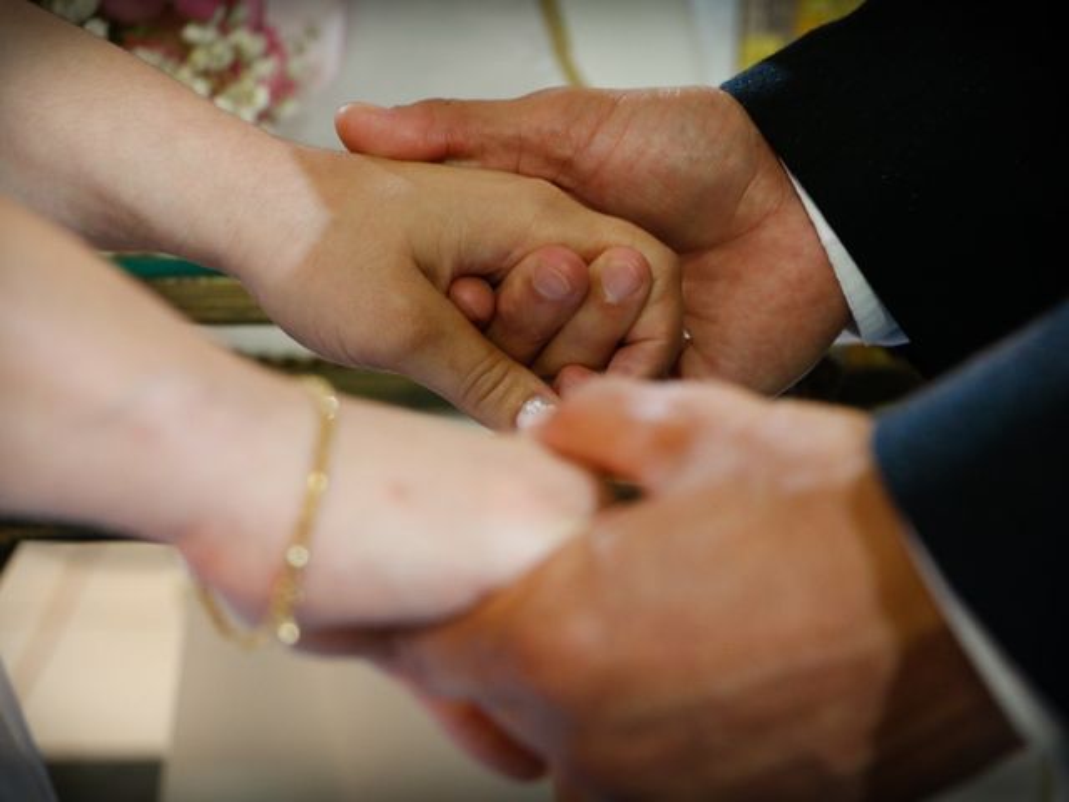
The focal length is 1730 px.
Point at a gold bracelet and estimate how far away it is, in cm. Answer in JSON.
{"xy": [296, 543], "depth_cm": 39.1}
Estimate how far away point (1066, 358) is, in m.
0.369
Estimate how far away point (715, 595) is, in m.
0.371
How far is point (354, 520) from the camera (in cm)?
39.4
